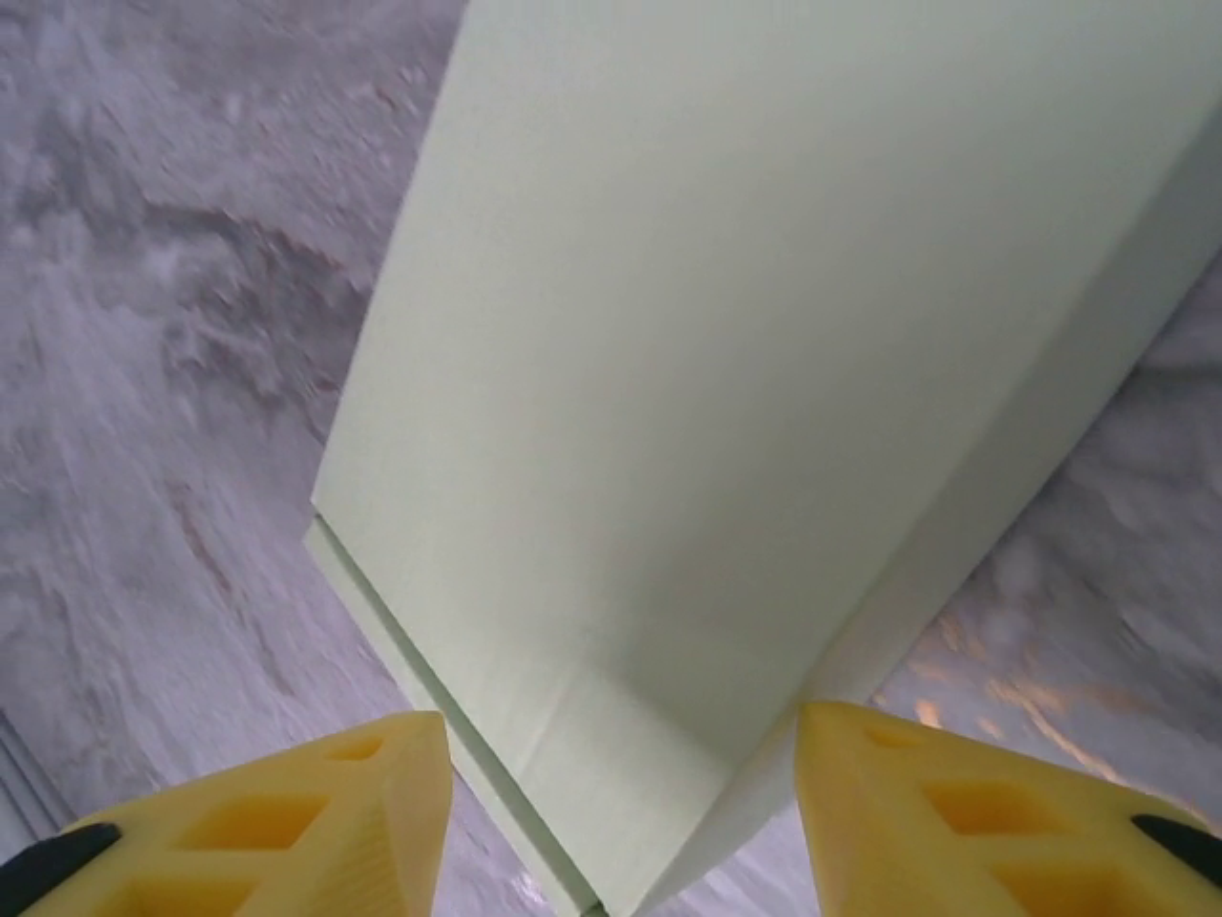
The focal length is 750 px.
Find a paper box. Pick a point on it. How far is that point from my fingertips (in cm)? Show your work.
Where the fingertips would meet: pixel (622, 741), depth ≈ 9.3 cm
Paper box: pixel (764, 344), depth ≈ 8.6 cm
Forward = object depth − fingertip depth = 8.6 − 9.3 = -0.7 cm
Right of the fingertips ≈ 1.6 cm
Down from the fingertips ≈ -4.9 cm
Distance = √(forward² + right² + down²) = √((-0.7)² + 1.6² + (-4.9)²) = 5.2 cm
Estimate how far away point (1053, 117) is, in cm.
6.7
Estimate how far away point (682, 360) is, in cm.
9.3
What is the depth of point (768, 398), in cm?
8.6
